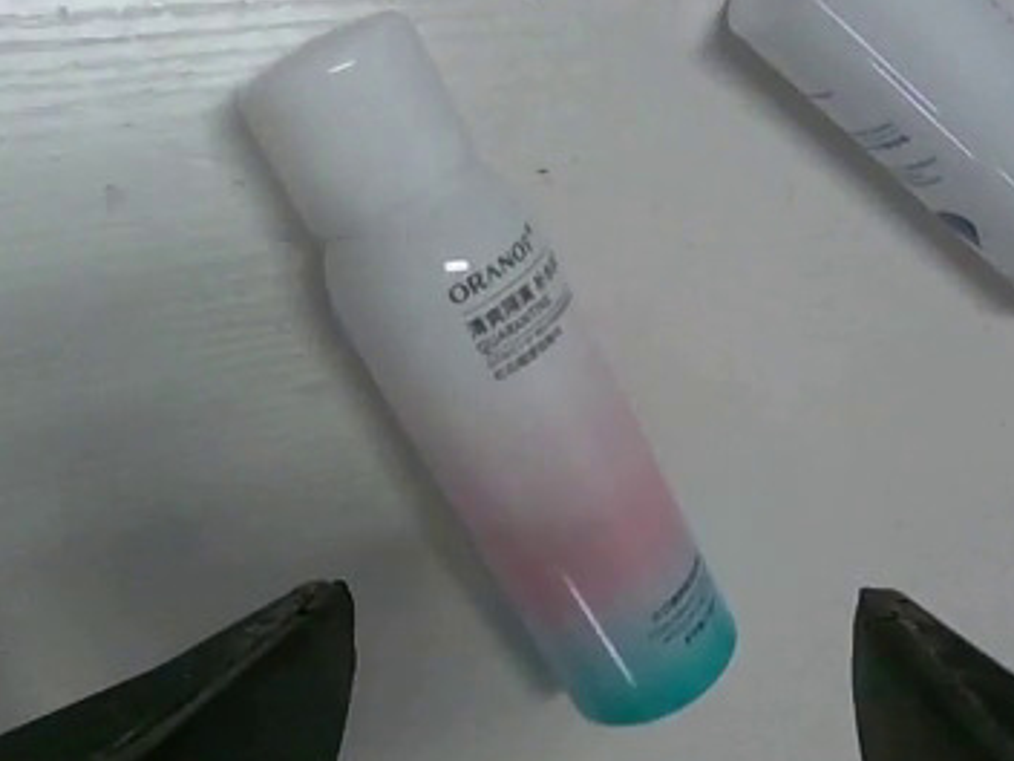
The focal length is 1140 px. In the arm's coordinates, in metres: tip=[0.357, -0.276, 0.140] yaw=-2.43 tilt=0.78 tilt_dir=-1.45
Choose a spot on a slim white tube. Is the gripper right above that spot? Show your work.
Slim white tube: at (445, 283)
Where the gripper would land: (358, 433)
Error right in the picture ≈ 0.009 m
Error up in the picture ≈ 0.036 m
Picture right, in the arm's axes = (cos(yaw), sin(yaw)) = (cos(-2.43), sin(-2.43)) = (-0.757, -0.653)
Picture up, in the arm's axes = (-sin(yaw), cos(yaw)) = (0.653, -0.757)
Move = error right · picture right + error up · picture up = 0.009 · (-0.757, -0.653) + 0.036 · (0.653, -0.757) = (0.017, -0.033) m
Target = tip + move = (0.357, -0.276) + (0.017, -0.033) = (0.374, -0.309) m
Length of the move = √(0.017² + (-0.033)²) = 0.037 m
Lined up (within 0.02 m)? 0.037 ≥ 0.02, so no
